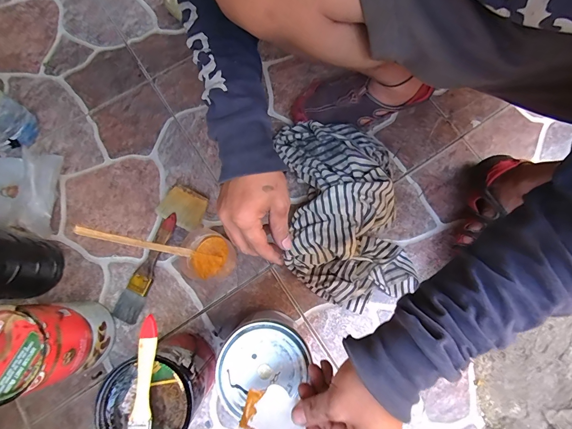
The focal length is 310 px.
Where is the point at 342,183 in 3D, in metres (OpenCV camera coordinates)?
(0.080, -0.044, 0.443)

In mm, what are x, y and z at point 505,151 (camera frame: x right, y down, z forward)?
(385, -111, 544)

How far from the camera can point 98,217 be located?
1.654 feet

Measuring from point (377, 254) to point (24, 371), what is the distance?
0.464 metres

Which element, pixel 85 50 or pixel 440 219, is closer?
pixel 440 219

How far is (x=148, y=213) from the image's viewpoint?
0.507 m

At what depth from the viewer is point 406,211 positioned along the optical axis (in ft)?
1.680

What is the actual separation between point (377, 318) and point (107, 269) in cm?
42.4

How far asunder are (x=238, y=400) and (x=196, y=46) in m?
0.375

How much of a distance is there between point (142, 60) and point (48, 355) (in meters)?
0.502

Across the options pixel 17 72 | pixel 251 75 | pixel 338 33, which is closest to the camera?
pixel 338 33

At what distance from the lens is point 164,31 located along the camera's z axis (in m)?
0.599

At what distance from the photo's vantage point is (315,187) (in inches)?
19.54

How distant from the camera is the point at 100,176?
1.705 feet

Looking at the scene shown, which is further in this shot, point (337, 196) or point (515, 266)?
point (337, 196)

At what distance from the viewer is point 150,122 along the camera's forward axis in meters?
0.548

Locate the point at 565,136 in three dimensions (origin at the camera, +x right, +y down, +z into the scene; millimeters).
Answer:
(492, -138, 546)

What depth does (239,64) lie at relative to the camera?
12.11 inches

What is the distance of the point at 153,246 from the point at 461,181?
49.1 cm

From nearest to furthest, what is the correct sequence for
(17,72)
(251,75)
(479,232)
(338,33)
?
(338,33) → (251,75) → (479,232) → (17,72)

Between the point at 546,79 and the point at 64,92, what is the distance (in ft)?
2.351

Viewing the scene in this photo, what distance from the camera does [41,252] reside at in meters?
0.450

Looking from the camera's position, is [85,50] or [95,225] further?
[85,50]
